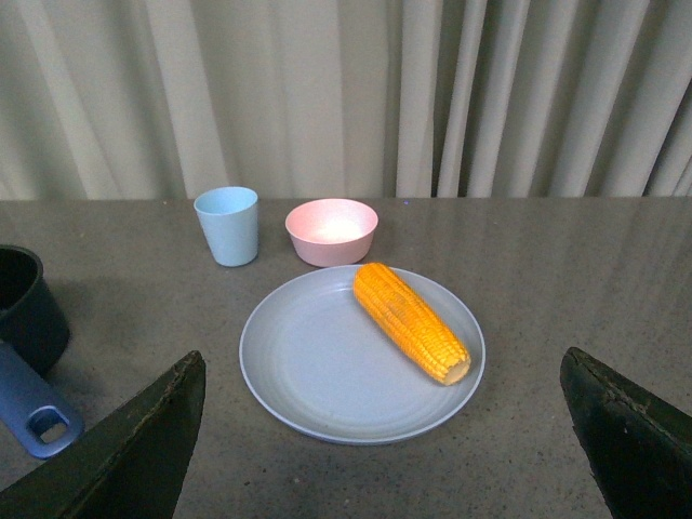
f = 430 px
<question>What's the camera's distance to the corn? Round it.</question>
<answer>39 cm</answer>
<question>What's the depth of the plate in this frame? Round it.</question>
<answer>40 cm</answer>
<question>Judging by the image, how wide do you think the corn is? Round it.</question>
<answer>5 cm</answer>
